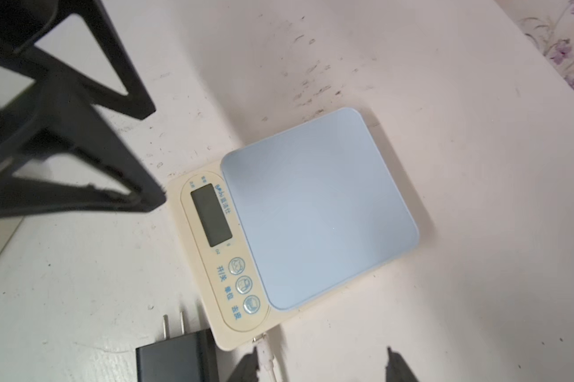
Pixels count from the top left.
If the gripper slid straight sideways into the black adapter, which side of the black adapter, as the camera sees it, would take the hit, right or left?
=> right
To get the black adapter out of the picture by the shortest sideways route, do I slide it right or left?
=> left
